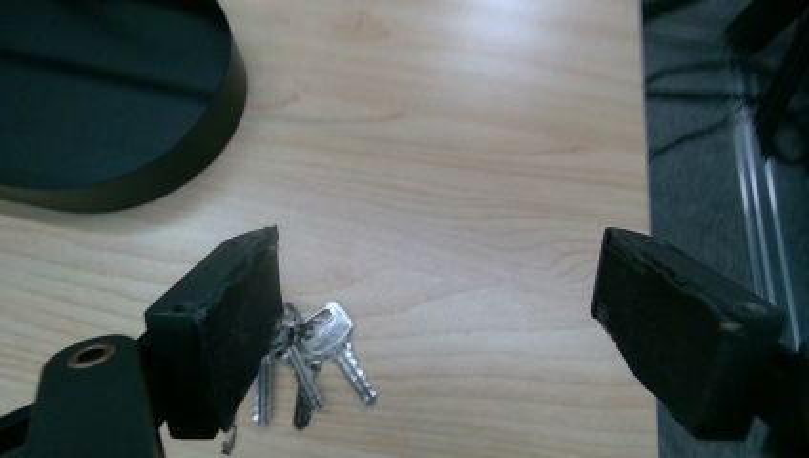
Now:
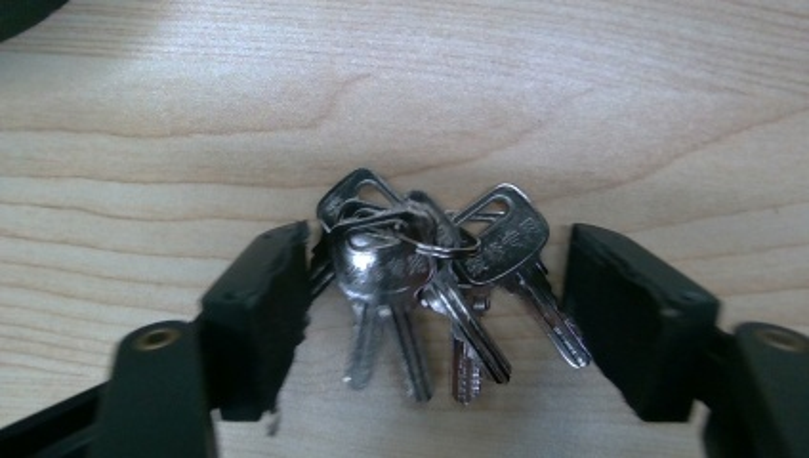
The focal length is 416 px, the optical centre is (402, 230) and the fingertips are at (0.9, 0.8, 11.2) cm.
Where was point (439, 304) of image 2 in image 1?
[294, 365]
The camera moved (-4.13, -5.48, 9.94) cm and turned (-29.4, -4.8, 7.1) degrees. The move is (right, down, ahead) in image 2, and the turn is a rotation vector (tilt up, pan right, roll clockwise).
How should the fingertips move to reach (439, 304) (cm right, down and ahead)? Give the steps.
Match in image 1: (294, 365)
Lens distortion: small
Corrected for the turn = (294, 365) rotated by (29.4, 4.8, -7.1) degrees = (338, 156)
Disparity in y = 156 - 304 = -148 px
Pixels from centre = 156 - 230 = -74 px
Depth = (focal length * move down - pixels from centre * move ahead) / disparity = (416 * (-5.48) - (-74) * 9.94) / (-148) = (-2279.68 - (-735.56)) / (-148) = -1544.12 / (-148) = 10.4 cm
Right of the camera = (x - centre x) * depth / focal length = (439 - 402) * 10.4 / 416 = 0.9 cm
Down from the camera = (y - centre y) * depth / focal length = (304 - 230) * 10.4 / 416 = 1.9 cm
From the fingertips = (right, down, depth) - fingertips = (0.9, 1.9, 10.4) - (0.9, 0.8, 11.2) = (0.0, 1.1, -0.8) cm
If I closed now, would that point be between the fingertips? yes
